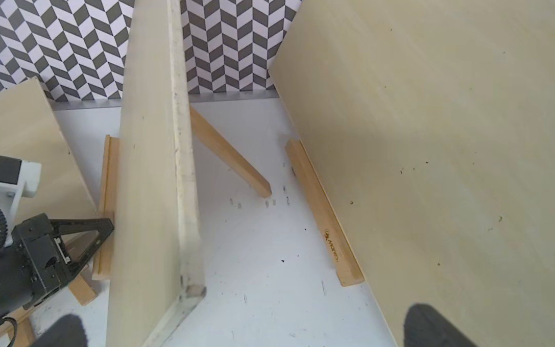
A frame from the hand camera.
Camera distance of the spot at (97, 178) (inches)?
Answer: Approximately 19.0 in
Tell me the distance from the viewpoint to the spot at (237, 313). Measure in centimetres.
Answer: Approximately 44.4 cm
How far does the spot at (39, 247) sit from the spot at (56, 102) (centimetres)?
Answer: Approximately 38.0 cm
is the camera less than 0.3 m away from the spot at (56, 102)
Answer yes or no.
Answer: No
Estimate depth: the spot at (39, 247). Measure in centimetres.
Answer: Approximately 28.8 cm
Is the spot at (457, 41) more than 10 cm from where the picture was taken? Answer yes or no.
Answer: Yes
